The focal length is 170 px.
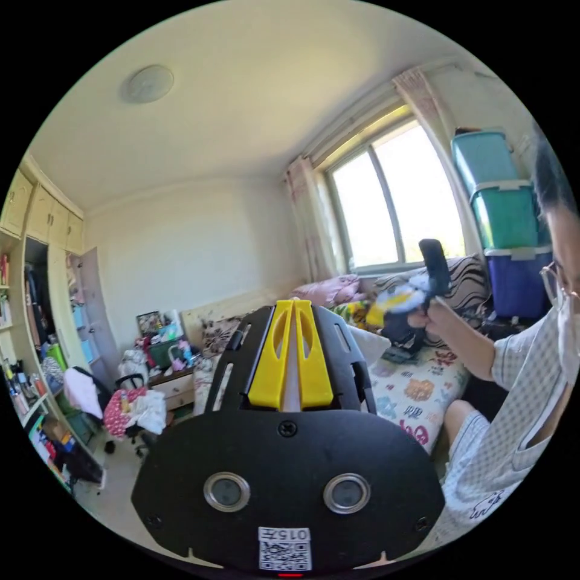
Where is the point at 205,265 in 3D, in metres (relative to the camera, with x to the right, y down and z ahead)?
(-1.471, -0.514, 2.635)

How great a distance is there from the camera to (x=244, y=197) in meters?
2.892

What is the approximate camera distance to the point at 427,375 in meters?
0.988

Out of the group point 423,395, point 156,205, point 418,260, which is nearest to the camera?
point 423,395

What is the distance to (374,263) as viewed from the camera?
2.411 metres

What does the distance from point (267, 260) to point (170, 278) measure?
1753 millimetres

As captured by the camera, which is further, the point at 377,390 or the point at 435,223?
the point at 435,223

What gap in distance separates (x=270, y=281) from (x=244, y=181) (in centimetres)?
210.6

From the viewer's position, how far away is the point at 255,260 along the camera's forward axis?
301.8 centimetres

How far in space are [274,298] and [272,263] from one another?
66.6 cm

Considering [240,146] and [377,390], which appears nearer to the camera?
[377,390]

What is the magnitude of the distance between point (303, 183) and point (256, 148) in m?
1.011

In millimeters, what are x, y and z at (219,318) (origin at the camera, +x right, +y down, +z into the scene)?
(-1216, 370, 2668)

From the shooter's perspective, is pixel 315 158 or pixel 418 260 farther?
pixel 315 158

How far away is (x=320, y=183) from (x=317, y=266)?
148.1 cm

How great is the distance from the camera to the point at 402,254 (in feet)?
6.305

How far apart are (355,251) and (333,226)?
56.1 centimetres

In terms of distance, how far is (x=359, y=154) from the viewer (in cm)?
192.6

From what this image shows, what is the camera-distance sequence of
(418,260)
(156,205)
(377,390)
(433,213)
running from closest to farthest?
1. (377,390)
2. (433,213)
3. (418,260)
4. (156,205)

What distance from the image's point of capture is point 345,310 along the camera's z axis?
189.1cm

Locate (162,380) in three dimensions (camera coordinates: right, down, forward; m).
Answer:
(-1.755, 1.149, 1.724)

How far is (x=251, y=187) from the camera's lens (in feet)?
9.629

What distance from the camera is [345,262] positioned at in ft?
9.102
